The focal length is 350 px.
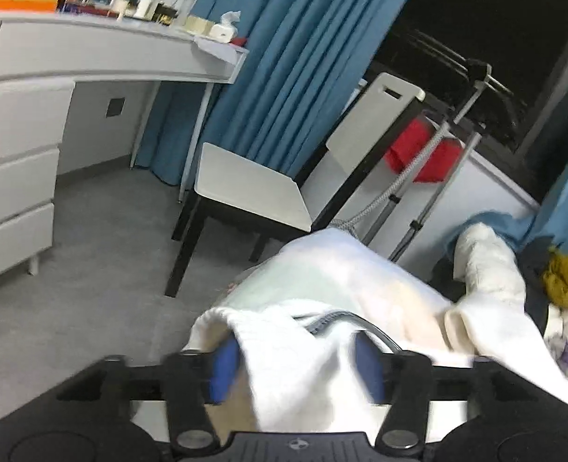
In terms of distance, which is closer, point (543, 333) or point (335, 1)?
point (543, 333)

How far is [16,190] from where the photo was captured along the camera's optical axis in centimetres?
70.8

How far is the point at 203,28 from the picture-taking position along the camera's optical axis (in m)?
1.261

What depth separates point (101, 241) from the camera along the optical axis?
48.20 inches

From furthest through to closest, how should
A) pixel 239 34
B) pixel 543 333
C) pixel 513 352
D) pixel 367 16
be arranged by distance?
1. pixel 239 34
2. pixel 367 16
3. pixel 543 333
4. pixel 513 352

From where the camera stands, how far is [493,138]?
1389 millimetres

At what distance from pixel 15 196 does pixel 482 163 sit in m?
1.703

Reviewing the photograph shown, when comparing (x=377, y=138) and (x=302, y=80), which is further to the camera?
(x=302, y=80)

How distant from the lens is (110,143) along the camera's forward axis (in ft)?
5.118

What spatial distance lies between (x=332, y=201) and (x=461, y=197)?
69.9 centimetres

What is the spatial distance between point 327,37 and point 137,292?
128.0 centimetres

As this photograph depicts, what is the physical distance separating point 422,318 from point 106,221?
130.4 centimetres

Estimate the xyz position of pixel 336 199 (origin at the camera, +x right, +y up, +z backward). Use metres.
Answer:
(0.166, 0.102, -1.107)

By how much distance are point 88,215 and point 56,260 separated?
0.986ft

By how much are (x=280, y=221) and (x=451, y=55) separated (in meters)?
1.185

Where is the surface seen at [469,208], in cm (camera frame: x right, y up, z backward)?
(82.6, 11.2, -141.0)

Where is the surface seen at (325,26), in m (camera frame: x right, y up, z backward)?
(0.174, 0.907, -1.347)

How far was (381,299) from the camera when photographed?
0.411 meters

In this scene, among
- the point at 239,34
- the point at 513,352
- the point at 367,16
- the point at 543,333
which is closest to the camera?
the point at 513,352

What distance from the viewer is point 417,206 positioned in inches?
57.64

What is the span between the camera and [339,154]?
47.31 inches

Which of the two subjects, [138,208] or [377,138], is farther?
[138,208]

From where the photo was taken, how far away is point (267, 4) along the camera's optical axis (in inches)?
56.08
